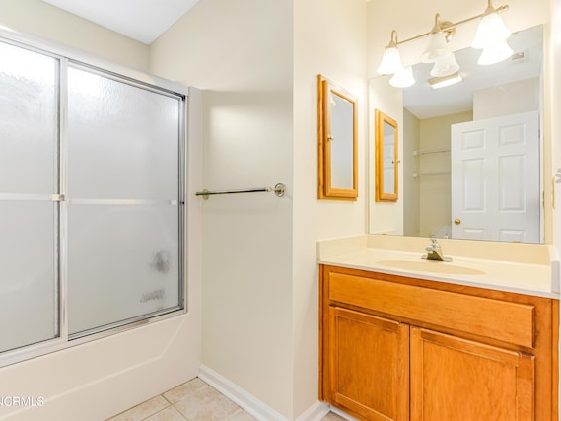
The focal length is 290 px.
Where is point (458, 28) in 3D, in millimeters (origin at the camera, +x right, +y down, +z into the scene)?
(1005, -1030, 1684)

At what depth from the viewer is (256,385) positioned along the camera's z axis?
160 cm

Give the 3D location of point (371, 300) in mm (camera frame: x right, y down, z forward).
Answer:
(433, 431, 1419)

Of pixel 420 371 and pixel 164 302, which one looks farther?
pixel 164 302

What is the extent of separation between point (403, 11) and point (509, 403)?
2.11 metres

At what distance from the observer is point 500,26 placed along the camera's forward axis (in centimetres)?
150

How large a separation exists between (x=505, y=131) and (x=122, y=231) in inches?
84.9

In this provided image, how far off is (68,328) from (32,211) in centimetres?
60

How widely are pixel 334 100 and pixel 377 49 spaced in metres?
0.62

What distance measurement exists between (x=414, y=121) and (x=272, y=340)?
1.58 metres

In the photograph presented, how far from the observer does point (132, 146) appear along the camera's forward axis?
5.55 ft

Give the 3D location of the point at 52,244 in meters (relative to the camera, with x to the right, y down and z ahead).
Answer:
(-1.11, 0.16, 1.39)

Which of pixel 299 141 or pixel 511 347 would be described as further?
pixel 299 141

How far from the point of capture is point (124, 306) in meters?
1.66

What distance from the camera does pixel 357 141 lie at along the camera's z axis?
74.7 inches

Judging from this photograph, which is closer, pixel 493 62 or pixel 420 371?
pixel 420 371

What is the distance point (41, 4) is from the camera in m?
2.00

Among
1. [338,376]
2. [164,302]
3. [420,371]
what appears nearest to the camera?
[420,371]

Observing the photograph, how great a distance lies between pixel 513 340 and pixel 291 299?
870 mm

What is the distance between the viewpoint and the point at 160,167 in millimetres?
1824

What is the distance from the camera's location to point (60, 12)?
2.08 m

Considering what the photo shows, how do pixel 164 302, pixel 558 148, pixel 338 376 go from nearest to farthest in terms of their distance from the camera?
1. pixel 558 148
2. pixel 338 376
3. pixel 164 302

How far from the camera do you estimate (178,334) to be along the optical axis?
72.5 inches
